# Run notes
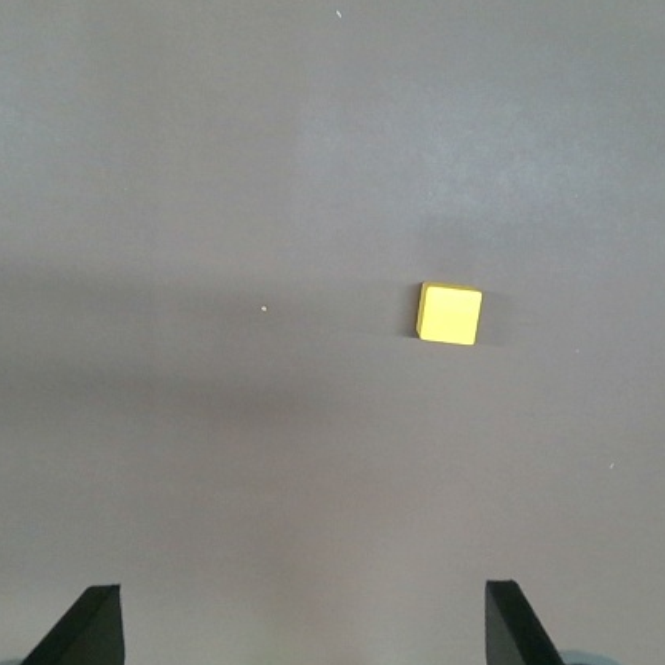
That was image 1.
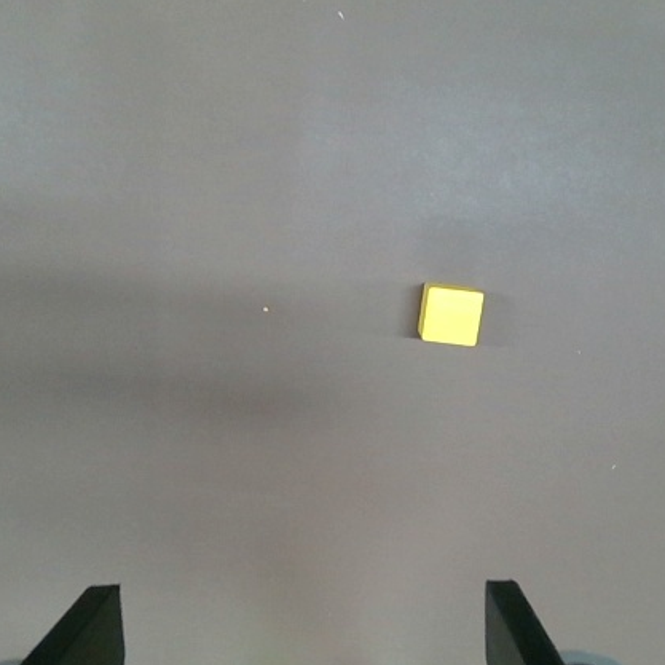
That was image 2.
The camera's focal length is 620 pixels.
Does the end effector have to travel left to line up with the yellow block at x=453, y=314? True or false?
false
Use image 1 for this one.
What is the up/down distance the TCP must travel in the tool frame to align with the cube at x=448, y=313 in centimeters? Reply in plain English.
It's 6.4cm up.
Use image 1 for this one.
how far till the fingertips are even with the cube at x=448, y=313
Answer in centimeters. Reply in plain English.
The cube at x=448, y=313 is 40.0cm ahead.
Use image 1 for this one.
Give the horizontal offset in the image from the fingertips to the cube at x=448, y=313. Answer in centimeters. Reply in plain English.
10.8cm to the right to line up with the cube at x=448, y=313.
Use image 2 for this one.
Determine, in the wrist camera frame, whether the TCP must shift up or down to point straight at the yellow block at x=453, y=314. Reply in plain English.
Move the hand up.
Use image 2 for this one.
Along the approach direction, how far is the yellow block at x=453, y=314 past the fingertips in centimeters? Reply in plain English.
It's 40.0cm.
